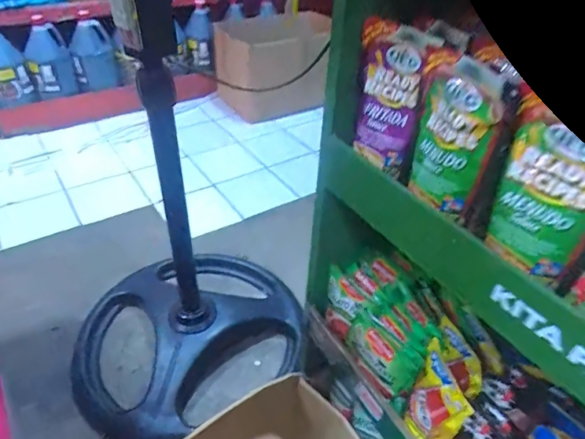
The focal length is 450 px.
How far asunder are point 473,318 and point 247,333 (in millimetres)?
553

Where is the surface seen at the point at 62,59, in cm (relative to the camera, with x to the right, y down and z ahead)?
(-77.9, -54.2, 154.1)

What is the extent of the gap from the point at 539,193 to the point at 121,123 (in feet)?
5.035

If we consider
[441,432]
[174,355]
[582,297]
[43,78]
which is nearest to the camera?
[582,297]

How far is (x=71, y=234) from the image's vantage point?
3.921ft

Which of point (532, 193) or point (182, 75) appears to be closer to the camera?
point (532, 193)

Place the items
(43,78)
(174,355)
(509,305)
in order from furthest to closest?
1. (43,78)
2. (174,355)
3. (509,305)

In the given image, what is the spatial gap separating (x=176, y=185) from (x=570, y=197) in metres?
0.574

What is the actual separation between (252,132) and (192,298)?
869mm

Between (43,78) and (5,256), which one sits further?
(43,78)

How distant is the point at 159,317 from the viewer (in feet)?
3.315

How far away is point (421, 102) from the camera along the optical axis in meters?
0.401

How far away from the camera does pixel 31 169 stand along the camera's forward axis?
5.057 feet

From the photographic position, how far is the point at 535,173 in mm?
321

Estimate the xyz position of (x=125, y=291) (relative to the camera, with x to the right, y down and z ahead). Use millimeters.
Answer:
(-390, 168, 1062)

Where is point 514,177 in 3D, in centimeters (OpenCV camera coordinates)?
(16.4, -3.1, 33.3)

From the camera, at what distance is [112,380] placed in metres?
0.905

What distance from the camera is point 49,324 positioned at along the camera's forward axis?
3.229 ft

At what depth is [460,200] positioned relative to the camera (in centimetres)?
38.6

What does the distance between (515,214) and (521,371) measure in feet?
0.799

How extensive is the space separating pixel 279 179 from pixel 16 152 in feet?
2.954

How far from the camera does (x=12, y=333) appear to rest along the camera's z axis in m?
0.946

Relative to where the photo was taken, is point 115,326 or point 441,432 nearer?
point 441,432
